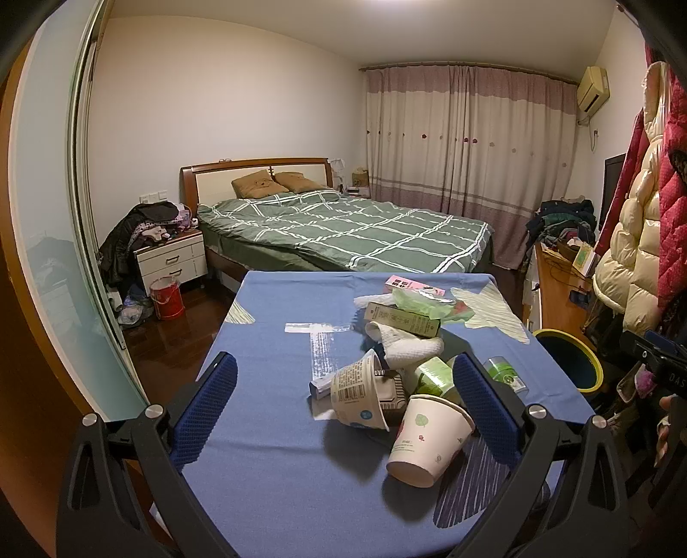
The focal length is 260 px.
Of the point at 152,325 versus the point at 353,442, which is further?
the point at 152,325

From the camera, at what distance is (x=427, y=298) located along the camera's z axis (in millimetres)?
380

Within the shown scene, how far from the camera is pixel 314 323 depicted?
1.542 feet

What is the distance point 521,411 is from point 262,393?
0.319 m

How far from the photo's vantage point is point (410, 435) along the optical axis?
219 mm

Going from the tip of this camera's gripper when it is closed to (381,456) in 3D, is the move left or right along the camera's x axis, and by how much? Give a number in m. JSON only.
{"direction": "right", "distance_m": 0.045}

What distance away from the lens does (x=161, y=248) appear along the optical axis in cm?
161.2

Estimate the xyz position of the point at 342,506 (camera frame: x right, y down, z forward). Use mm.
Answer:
(2, 216, 189)

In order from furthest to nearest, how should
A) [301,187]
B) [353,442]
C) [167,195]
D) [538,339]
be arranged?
[301,187]
[167,195]
[538,339]
[353,442]

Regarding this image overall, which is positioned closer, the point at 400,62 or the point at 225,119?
the point at 225,119

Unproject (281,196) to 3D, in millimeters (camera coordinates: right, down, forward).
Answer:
(-550, -797, 2298)

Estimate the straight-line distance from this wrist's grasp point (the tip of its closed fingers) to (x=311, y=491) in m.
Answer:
0.190

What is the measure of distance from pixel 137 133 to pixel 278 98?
1563 millimetres

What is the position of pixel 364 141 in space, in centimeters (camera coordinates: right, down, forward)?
(34.1, -206.9, 346.1)

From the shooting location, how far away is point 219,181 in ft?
7.051

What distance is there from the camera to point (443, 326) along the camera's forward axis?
47.3 cm

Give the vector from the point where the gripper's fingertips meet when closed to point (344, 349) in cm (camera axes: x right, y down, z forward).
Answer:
(0.6, 7.0, 28.1)

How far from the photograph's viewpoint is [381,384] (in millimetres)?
281

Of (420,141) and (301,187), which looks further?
(420,141)

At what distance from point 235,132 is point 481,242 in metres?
2.416

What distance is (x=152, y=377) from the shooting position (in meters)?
1.167

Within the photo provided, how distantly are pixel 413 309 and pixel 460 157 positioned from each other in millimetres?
3120

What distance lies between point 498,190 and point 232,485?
10.944ft

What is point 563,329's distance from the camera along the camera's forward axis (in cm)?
72.9

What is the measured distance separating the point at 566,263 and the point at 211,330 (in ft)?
8.384

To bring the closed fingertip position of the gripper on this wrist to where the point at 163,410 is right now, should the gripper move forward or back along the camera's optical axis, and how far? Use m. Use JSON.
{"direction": "back", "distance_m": 0.068}

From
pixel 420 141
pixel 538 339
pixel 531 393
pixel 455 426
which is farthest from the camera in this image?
pixel 420 141
